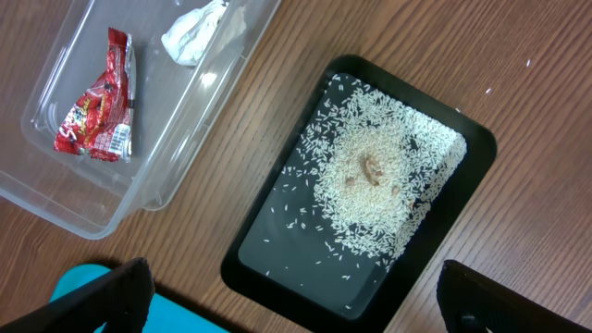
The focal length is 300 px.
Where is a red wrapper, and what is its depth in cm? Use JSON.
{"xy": [93, 135], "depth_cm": 30.6}
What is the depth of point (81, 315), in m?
0.065
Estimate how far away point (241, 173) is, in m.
0.343
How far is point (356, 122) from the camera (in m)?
0.327
